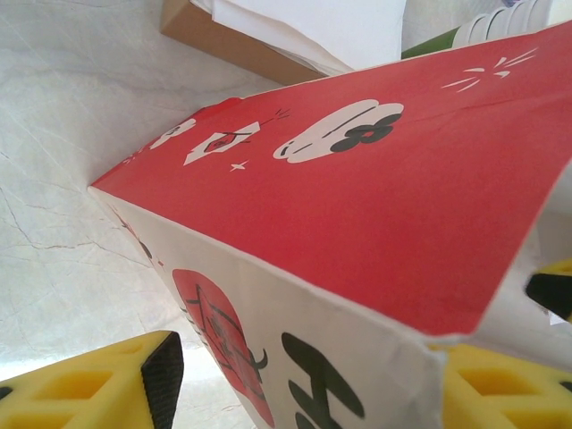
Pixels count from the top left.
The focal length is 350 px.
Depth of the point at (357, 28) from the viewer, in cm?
29.8 centimeters
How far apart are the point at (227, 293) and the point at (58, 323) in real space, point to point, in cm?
20.8 centimeters
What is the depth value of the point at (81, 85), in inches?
9.4 inches
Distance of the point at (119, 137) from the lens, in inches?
10.0 inches
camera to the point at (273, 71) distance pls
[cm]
30.5 centimeters
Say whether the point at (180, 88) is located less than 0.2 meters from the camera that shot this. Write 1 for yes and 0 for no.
0
